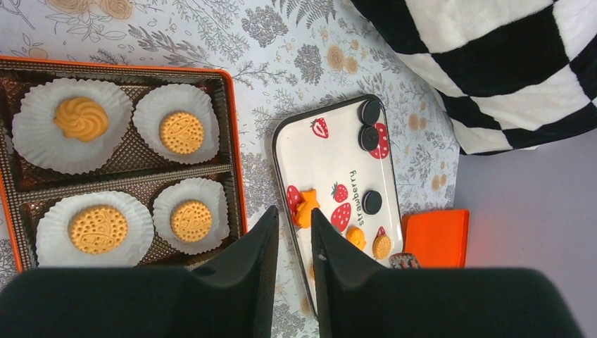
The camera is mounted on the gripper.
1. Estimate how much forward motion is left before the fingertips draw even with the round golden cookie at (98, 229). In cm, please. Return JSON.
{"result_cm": 6.5}
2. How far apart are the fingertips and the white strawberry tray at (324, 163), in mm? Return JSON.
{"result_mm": 356}
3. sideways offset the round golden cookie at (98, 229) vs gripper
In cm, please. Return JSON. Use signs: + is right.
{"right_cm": -19.7}
